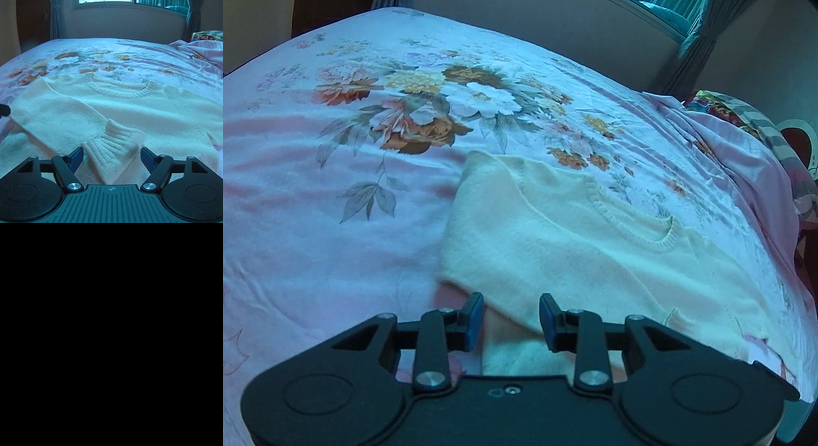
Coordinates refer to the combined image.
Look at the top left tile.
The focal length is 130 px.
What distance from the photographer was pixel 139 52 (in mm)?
583

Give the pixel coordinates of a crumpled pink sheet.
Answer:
[215, 51]

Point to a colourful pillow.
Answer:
[215, 35]

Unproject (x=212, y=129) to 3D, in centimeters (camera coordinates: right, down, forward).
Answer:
(21.2, 3.5, 20.3)

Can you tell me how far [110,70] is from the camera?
1.271 ft

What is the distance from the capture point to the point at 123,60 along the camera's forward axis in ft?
1.571

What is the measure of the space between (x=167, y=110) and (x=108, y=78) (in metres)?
0.172

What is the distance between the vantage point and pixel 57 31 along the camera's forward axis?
4.905ft

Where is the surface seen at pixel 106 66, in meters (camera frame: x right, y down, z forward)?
(-0.018, -0.152, 0.414)

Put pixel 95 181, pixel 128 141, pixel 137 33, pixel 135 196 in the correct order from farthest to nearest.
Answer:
pixel 137 33, pixel 128 141, pixel 95 181, pixel 135 196

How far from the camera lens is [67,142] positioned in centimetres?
15.6

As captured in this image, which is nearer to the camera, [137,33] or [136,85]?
[136,85]

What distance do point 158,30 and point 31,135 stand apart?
182.7 centimetres

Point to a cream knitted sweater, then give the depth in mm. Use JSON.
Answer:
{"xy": [146, 109], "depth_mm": 238}

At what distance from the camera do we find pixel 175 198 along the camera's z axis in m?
0.042

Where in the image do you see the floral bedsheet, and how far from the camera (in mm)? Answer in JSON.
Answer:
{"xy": [129, 54], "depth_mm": 541}

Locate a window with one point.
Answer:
[129,3]

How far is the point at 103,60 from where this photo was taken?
47.0cm

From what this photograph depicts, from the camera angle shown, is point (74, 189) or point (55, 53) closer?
point (74, 189)

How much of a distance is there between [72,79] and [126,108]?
0.593 ft

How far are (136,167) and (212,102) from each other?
12.04 inches

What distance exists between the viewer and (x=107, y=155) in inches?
5.46

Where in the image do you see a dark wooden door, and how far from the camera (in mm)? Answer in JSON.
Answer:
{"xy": [33, 22], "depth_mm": 1506}
